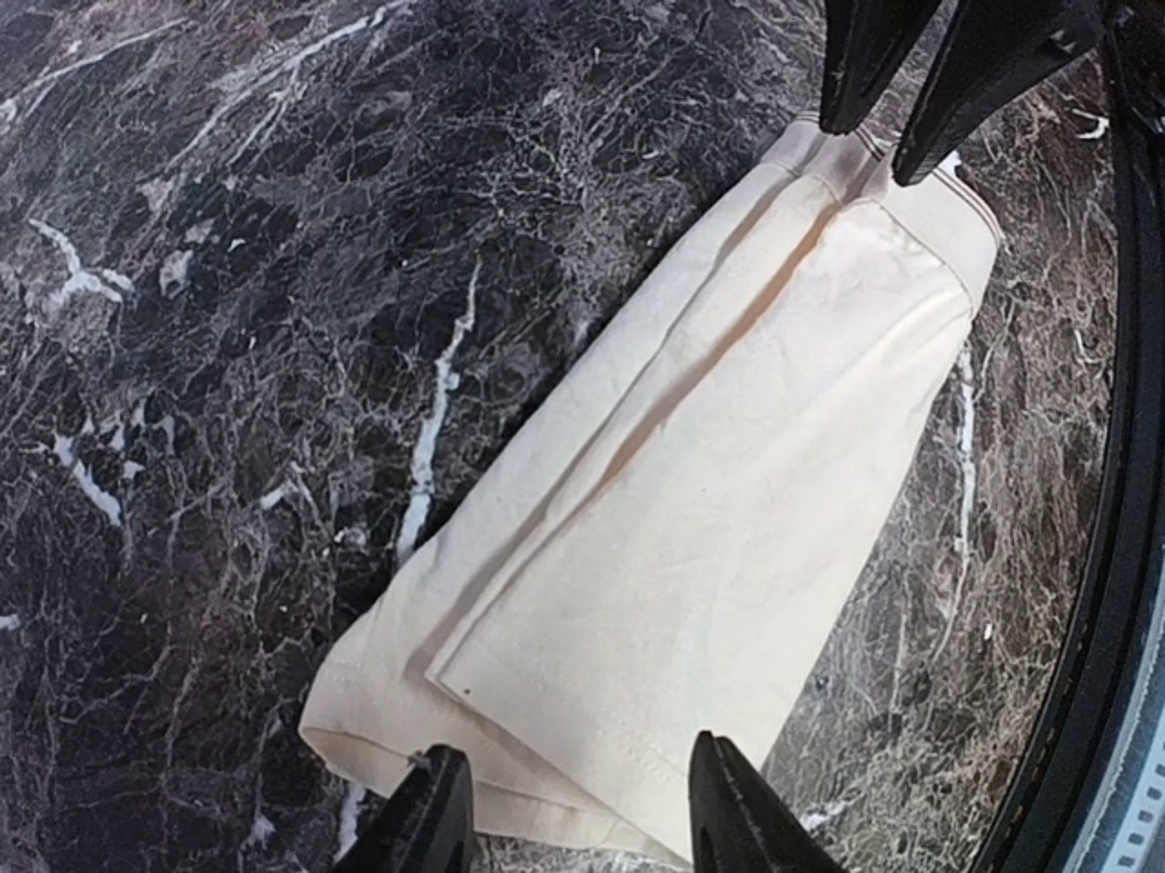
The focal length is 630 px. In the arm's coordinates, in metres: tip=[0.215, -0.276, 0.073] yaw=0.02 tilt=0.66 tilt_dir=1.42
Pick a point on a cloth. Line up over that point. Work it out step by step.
Cloth: pixel (638, 582)
Spot straight below the gripper: (559, 723)
Offset right in the picture ≈ 0.019 m
Offset up in the picture ≈ 0.032 m
Picture right, in the arm's axes = (cos(yaw), sin(yaw)) = (cos(0.02), sin(0.02)) = (1.000, 0.020)
Picture up, in the arm's axes = (-sin(yaw), cos(yaw)) = (-0.020, 1.000)
Move = offset right × picture right + offset up × picture up = 0.019 × (1.000, 0.020) + 0.032 × (-0.020, 1.000) = (0.018, 0.032) m
Target = tip + move = (0.215, -0.276) + (0.018, 0.032) = (0.233, -0.244) m
Distance to move = √(0.018² + 0.032²) = 0.037 m
Lined up before moving (within 0.02 m)? 0.037 ≥ 0.02, so no
